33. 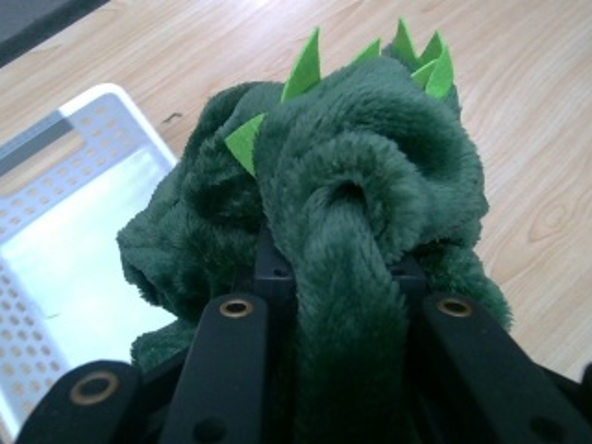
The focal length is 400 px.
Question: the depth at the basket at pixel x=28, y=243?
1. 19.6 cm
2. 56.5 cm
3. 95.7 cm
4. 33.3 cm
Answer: 4

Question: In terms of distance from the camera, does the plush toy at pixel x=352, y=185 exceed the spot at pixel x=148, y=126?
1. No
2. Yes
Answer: 1

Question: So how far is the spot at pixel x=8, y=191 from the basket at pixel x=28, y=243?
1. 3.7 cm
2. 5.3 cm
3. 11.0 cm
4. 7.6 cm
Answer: 2

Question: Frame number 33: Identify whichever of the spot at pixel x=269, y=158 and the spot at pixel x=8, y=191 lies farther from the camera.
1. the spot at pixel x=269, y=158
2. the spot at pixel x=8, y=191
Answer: 2

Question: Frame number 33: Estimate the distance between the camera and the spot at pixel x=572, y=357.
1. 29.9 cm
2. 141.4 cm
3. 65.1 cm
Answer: 1

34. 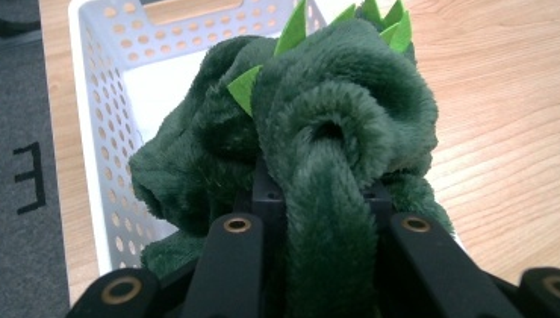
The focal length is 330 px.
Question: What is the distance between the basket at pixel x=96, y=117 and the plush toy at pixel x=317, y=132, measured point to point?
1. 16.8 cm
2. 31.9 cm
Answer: 1

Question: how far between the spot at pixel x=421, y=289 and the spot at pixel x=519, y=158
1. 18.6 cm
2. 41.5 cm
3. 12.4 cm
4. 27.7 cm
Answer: 4

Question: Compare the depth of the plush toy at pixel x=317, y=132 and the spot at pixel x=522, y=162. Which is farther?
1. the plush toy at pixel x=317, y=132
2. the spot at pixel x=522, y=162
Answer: 2

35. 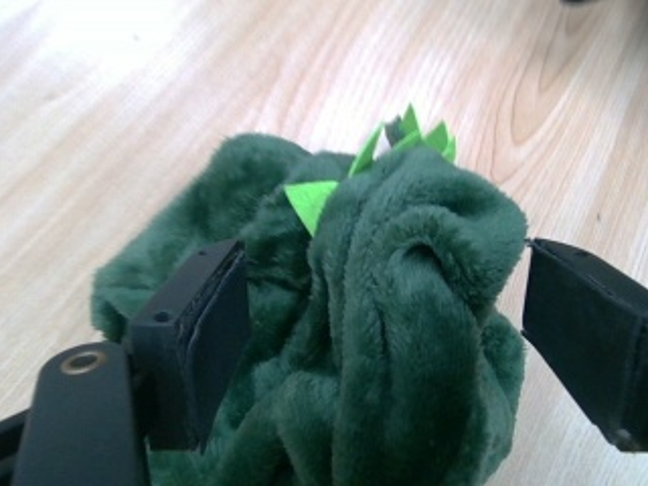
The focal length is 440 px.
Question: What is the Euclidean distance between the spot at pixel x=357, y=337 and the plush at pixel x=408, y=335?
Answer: 1.0 cm

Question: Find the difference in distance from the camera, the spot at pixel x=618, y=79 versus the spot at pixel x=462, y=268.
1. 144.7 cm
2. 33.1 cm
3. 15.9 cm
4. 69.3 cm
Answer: 3

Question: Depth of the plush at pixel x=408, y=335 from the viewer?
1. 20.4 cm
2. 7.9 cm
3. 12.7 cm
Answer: 2

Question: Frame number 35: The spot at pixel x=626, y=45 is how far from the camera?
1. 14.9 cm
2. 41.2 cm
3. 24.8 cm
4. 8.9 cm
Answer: 3

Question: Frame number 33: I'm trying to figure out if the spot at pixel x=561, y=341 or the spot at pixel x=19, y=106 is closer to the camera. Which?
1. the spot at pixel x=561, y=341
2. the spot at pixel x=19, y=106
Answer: 1

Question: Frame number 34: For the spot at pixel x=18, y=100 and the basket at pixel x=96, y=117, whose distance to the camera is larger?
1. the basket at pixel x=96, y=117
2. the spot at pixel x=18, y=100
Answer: 2

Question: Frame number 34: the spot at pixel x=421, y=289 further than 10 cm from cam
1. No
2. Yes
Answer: 1

